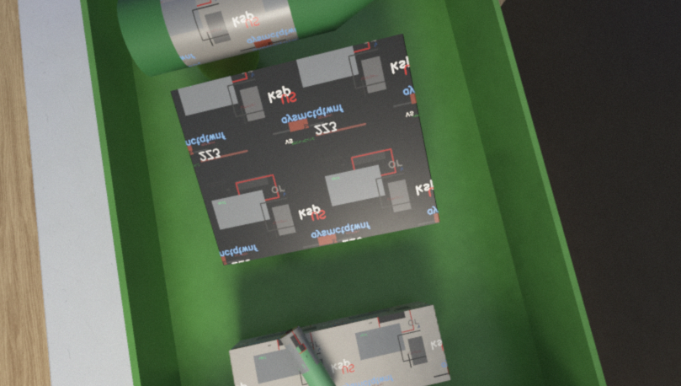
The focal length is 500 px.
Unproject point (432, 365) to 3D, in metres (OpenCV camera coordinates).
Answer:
(0.089, 0.166, 0.478)

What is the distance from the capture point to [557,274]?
18.61 inches

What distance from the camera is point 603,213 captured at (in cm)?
100.2

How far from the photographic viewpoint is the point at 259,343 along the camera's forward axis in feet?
1.556

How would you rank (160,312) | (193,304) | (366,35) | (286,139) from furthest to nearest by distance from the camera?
1. (366,35)
2. (193,304)
3. (160,312)
4. (286,139)

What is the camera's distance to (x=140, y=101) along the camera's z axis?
577mm

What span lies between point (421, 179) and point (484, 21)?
195 millimetres

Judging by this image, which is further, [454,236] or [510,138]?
[454,236]

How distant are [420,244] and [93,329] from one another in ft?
1.213

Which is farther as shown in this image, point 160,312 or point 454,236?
point 454,236

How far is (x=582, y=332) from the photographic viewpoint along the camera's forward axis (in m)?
0.449

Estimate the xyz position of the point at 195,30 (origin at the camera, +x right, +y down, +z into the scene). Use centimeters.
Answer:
(-12.9, -14.5, 44.3)

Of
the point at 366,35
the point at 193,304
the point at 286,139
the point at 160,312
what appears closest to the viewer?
the point at 286,139

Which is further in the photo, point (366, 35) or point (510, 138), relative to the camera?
point (366, 35)

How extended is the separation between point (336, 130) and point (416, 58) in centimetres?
20.8

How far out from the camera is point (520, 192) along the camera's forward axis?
51.7cm

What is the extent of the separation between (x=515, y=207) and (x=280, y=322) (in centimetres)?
28.5

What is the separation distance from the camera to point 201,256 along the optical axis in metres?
0.551

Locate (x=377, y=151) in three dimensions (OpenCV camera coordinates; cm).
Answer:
(3.4, -3.8, 45.7)

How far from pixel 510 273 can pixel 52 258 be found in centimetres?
51.2

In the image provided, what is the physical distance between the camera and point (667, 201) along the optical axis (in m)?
0.825

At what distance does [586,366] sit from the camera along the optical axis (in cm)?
45.3

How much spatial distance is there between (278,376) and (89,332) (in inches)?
8.76
